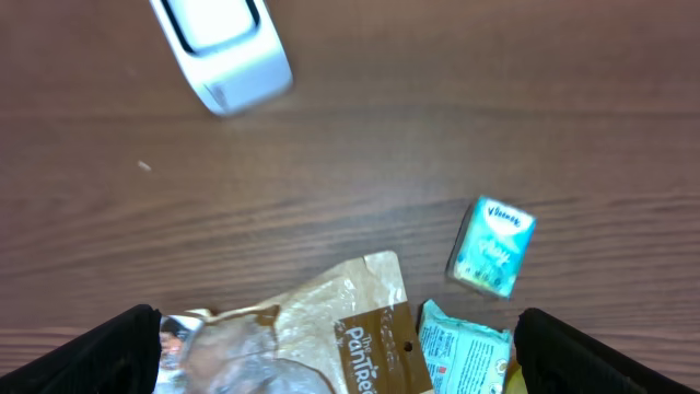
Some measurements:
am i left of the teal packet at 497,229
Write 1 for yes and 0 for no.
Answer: 1
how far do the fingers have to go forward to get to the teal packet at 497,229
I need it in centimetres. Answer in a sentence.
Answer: Only counting the approach direction, the teal packet at 497,229 is forward of the fingertip plane by 19.0 centimetres.
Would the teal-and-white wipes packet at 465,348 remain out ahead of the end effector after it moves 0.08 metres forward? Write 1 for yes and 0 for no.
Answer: 1
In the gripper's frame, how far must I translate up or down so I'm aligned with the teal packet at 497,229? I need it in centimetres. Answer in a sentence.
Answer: The up/down offset of the teal packet at 497,229 from the tool axis, in the gripper's frame, is 7.9 centimetres down.
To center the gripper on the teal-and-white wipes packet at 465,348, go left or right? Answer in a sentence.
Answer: In this image, the teal-and-white wipes packet at 465,348 sits on the gripper's right.
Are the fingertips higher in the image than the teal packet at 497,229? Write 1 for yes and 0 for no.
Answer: 0.
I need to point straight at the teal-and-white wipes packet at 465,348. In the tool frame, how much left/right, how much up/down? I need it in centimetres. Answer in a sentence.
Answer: Aligning the claw with the teal-and-white wipes packet at 465,348 in the tool frame takes 9.3 centimetres to the right and 15.5 centimetres down.
